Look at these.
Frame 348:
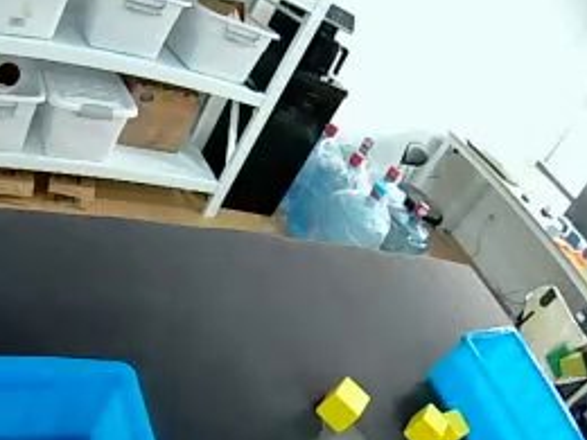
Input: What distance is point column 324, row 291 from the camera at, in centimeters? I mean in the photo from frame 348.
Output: 55
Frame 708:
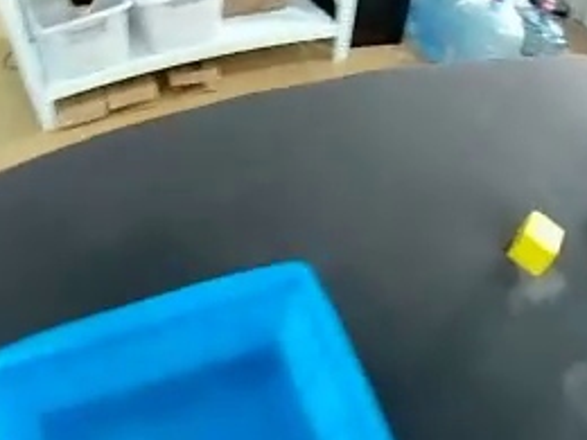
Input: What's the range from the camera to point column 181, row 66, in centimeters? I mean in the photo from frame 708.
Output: 160
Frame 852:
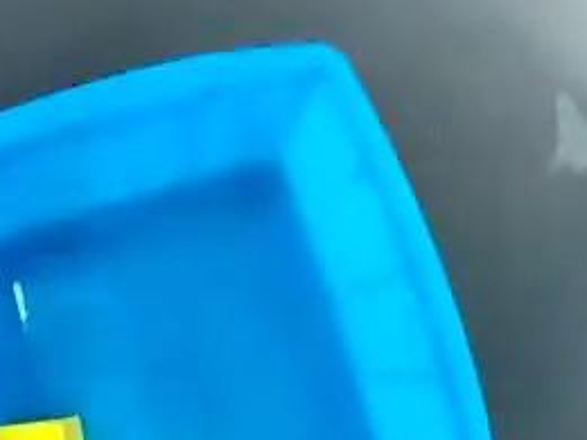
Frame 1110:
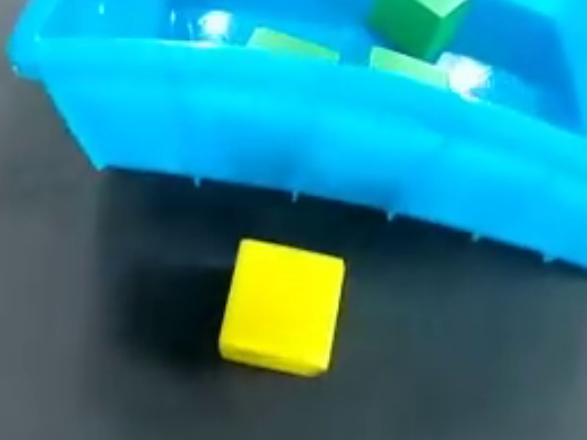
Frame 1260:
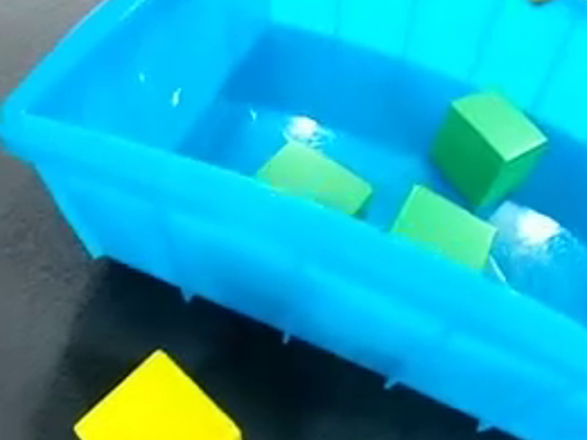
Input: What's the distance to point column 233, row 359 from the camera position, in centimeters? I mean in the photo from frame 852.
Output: 18
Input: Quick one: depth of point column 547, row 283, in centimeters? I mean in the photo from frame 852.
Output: 24
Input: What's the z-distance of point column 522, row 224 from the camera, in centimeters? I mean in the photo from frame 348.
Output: 293
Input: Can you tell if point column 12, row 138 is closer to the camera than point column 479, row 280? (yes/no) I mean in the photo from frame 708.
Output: No.
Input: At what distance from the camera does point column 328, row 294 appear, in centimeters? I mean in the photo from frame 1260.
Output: 11
